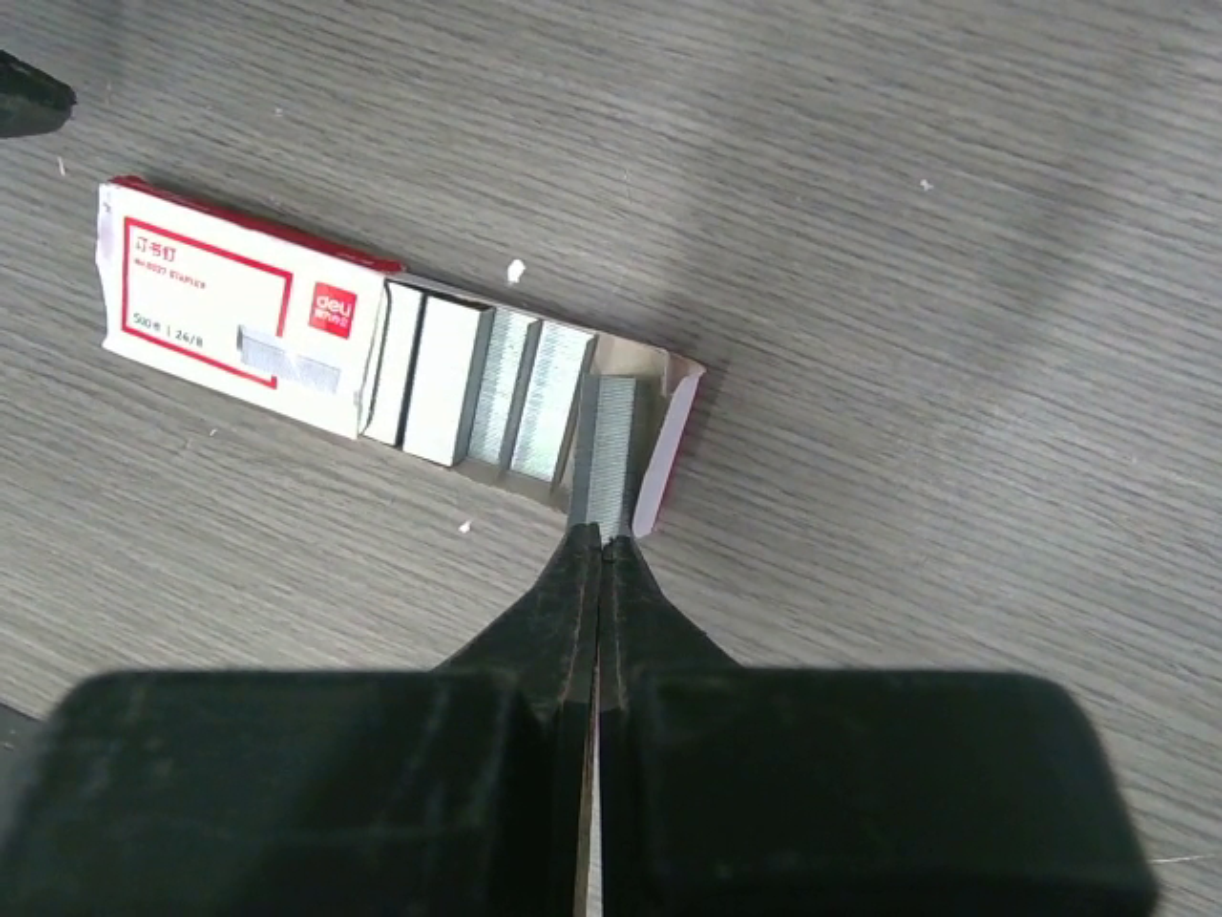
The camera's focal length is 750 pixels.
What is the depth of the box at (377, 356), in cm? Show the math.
Actual span ≈ 3.9 cm
Endpoints: (350, 438), (406, 271)
Span in pixels = √((406 − 350)² + (438 − 271)²) = 176 px
Distance = focal length × actual span ÷ span in pixels = 750 × 3.9 ÷ 176 = 16.6 cm
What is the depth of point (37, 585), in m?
0.22
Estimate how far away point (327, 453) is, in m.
0.18
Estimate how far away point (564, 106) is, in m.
0.15
